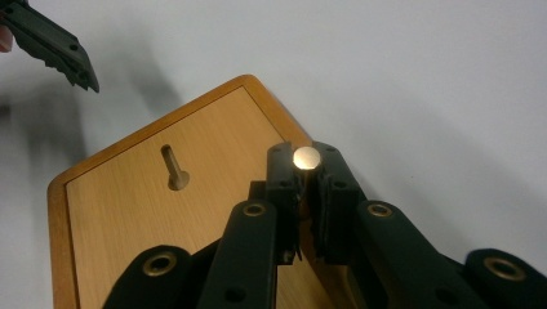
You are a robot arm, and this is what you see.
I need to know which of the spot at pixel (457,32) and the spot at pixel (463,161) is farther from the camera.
the spot at pixel (457,32)

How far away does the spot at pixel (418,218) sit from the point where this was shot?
12 cm

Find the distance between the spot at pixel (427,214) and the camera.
12 cm

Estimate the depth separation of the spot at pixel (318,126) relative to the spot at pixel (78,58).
4 cm

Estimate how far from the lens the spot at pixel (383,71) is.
17 cm

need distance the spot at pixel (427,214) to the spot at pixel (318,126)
7 cm

